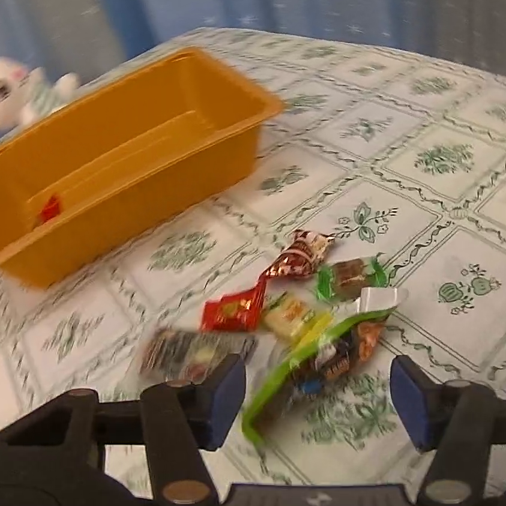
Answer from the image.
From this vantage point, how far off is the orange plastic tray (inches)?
16.5
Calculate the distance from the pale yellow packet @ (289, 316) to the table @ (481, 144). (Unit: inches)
8.8
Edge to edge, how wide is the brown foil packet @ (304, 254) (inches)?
1.0
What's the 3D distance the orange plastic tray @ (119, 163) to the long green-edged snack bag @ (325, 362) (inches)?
12.9
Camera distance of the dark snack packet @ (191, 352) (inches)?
9.0
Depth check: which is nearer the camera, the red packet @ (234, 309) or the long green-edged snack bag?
long green-edged snack bag
